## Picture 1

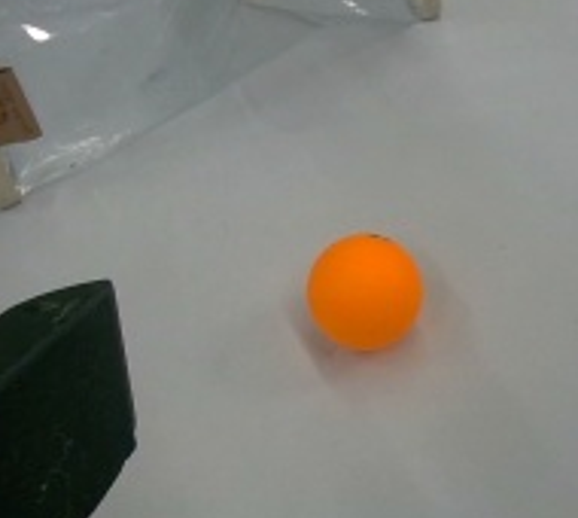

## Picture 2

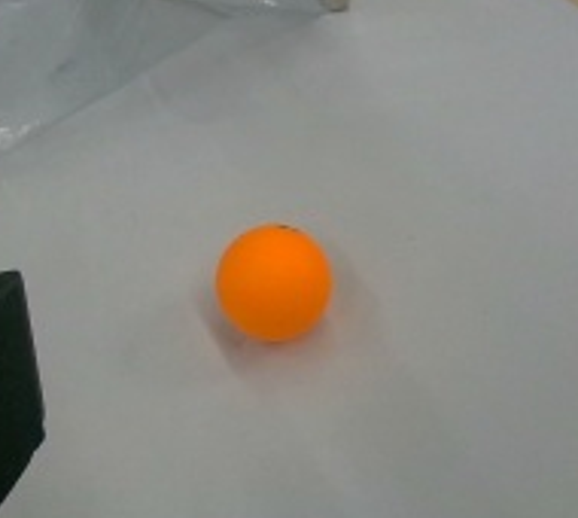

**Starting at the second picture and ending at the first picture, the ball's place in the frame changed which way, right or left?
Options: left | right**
right

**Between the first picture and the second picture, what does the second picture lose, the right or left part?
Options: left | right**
left

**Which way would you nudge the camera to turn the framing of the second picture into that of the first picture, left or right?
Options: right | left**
left

